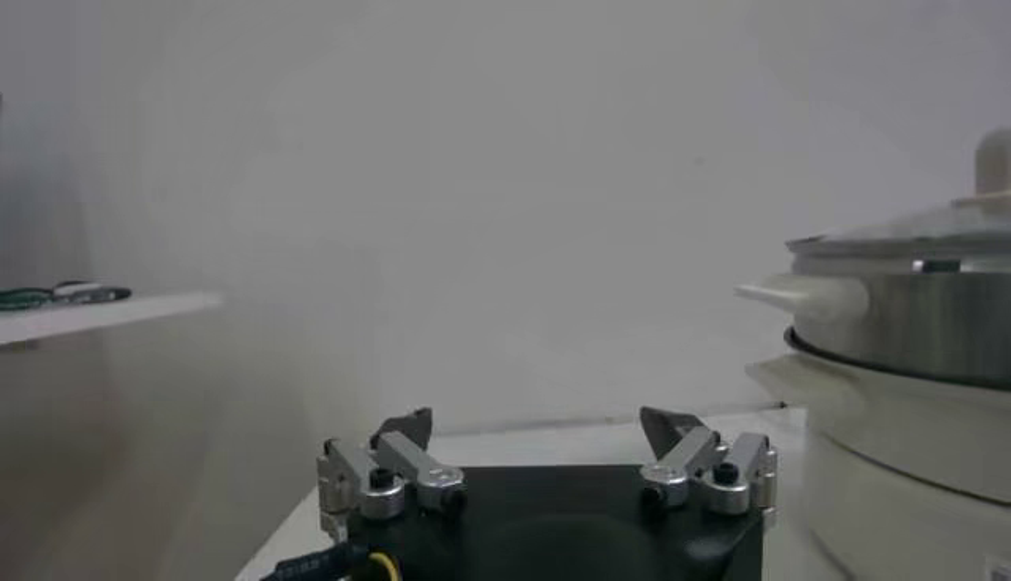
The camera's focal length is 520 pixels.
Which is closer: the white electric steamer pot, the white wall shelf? white electric steamer pot
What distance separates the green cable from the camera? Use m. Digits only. 0.496
